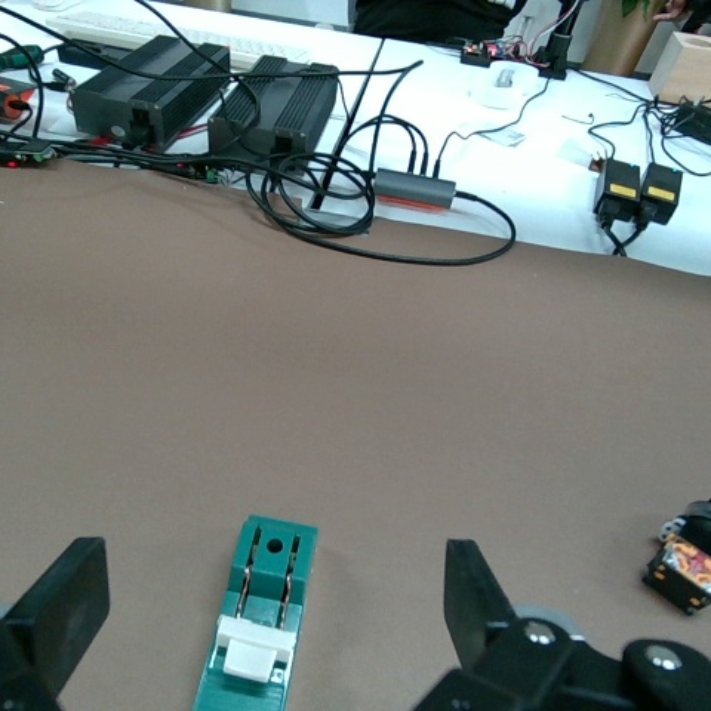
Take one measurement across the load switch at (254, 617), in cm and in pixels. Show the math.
Physical size ~ 4.2 cm
Opposite edges: (220, 611), (300, 627)
Apparent size = sqrt((300 - 220)**2 + (627 - 611)**2) = 82 px
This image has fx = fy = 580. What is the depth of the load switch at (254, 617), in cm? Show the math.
Distance = focal length * physical size / apparent size = 580 * 4.2 / 82 = 29.7 cm
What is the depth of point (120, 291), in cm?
51.8
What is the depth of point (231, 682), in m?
0.276
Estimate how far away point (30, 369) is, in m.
0.443
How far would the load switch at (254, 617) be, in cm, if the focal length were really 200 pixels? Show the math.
Distance = focal length * physical size / apparent size = 200 * 4.2 / 82 = 10.2 cm
